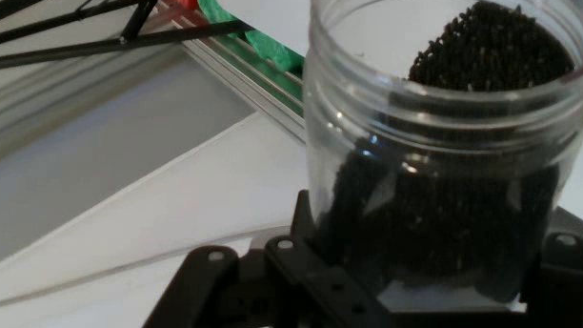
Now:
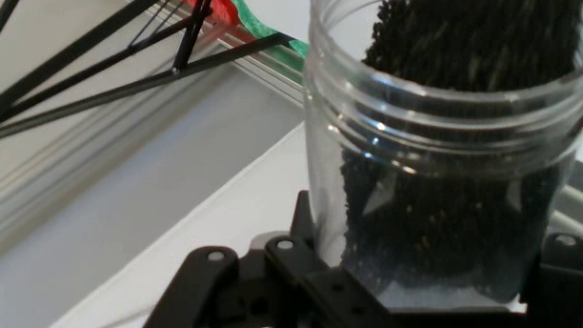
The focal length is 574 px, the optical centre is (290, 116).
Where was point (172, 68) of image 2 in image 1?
[120, 37]
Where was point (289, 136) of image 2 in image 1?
[234, 128]
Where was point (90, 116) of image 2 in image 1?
[21, 78]
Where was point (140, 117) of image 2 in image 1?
[76, 87]
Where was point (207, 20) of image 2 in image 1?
[163, 0]
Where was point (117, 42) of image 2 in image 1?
[62, 5]
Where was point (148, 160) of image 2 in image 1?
[77, 133]
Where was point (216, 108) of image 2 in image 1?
[160, 90]
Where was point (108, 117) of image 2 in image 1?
[41, 82]
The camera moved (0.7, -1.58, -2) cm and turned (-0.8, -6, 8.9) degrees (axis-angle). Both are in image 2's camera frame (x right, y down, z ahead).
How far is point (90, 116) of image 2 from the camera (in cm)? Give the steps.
Same point in image 1: (21, 78)
Lens distortion: small
Without the rotation = (21, 78) rotated by (0.8, 6, -8.9) degrees = (88, 108)
Parallax in y = 108 - 116 = -8 px, too small to triangulate
Depth ≈ 102.4 cm
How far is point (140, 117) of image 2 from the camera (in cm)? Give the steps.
Same point in image 1: (76, 87)
Lens distortion: small
Without the rotation = (76, 87) rotated by (0.8, 6, -8.9) degrees = (139, 108)
Parallax in y = 108 - 117 = -9 px, too small to triangulate
Depth ≈ 102.9 cm
